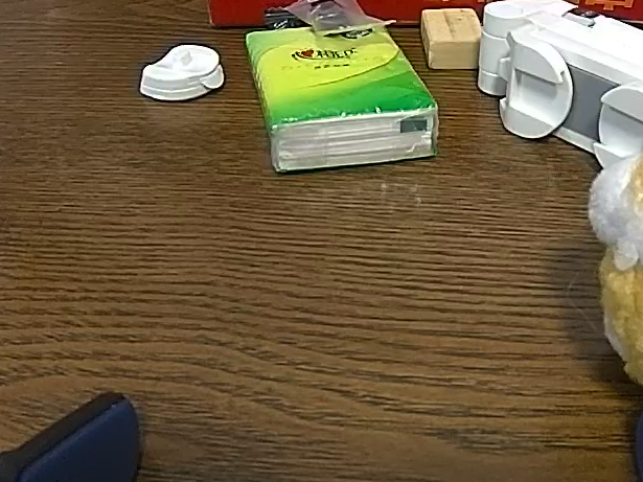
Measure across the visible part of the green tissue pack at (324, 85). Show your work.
Actual span ~ 4.8 cm
Edges: (259, 99), (412, 67)
Span in pixels = sqrt((412 - 259)**2 + (99 - 67)**2) = 156 px
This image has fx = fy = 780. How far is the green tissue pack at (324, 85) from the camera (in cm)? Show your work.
Distance from the camera = focal length * actual span / span in pixels = 780 * 4.8 / 156 = 24.0 cm
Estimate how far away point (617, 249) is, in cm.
13.9
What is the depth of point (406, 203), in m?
0.215
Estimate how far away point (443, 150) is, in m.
0.236
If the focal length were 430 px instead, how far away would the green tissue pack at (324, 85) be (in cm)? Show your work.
Distance from the camera = focal length * actual span / span in pixels = 430 * 4.8 / 156 = 13.2 cm
